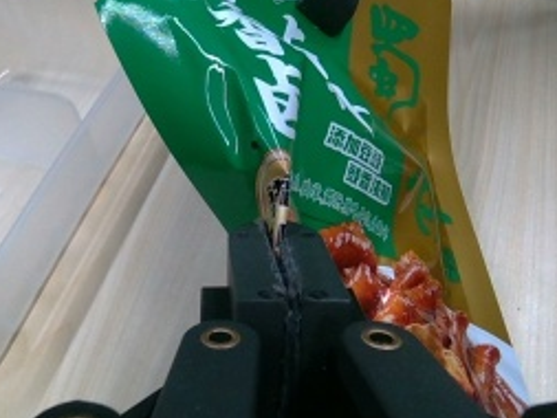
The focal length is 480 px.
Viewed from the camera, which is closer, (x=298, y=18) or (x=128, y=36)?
(x=128, y=36)

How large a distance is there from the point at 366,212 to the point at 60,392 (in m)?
0.161

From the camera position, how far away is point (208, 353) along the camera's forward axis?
0.066 metres

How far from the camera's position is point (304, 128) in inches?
5.10

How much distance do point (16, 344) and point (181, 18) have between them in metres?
0.188

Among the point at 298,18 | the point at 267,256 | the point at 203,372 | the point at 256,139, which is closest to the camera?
the point at 203,372

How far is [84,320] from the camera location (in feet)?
0.744

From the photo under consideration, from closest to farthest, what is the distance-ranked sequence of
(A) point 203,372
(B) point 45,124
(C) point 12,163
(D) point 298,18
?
(A) point 203,372, (D) point 298,18, (B) point 45,124, (C) point 12,163

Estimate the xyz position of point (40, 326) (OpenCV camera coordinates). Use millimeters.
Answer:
(-119, 59, 225)

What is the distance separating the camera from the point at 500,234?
24.8cm

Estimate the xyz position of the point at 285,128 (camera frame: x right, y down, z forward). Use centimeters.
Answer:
(0.1, -2.0, 12.4)

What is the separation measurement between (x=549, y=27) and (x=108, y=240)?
1.036 feet

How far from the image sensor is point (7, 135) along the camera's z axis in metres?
0.271

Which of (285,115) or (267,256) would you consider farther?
(285,115)

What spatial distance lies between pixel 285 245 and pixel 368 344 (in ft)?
0.104

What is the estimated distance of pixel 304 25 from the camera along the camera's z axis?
14.3cm

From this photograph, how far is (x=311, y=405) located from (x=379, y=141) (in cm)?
9.3

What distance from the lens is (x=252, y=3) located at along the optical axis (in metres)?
0.132

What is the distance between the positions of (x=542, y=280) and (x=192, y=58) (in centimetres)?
19.9

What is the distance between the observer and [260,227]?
11.3cm

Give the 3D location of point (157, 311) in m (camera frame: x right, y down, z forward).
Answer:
(-0.060, 0.050, 0.229)

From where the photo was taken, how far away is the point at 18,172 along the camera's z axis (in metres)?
0.285
